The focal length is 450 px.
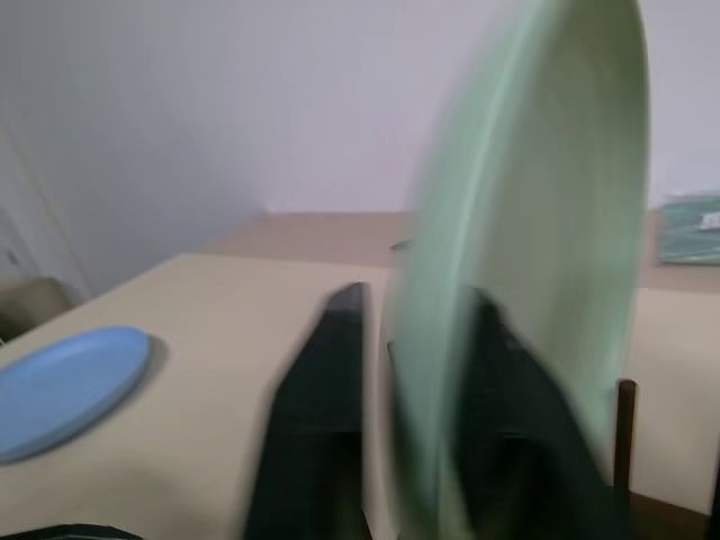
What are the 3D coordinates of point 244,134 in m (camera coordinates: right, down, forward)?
(-0.198, -0.245, 0.802)

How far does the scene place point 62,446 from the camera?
38.5cm

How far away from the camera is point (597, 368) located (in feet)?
0.61

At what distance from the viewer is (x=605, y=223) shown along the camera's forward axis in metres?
0.18

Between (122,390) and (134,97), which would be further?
(134,97)

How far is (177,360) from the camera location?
0.47 meters

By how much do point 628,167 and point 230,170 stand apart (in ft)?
2.53

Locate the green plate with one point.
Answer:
(530, 225)

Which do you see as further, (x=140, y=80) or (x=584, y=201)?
(x=140, y=80)

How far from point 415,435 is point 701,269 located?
43.4 cm

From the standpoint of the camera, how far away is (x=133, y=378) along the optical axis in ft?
1.45

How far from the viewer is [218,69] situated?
77.5 centimetres

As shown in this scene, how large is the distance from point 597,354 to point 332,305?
0.15m

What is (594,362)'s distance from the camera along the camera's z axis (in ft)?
0.61

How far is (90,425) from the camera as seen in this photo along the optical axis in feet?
1.32

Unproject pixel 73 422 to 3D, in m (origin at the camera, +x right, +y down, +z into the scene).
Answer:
(-0.241, 0.131, 0.378)

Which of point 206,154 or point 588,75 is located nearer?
point 588,75

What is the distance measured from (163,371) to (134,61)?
26.18 inches
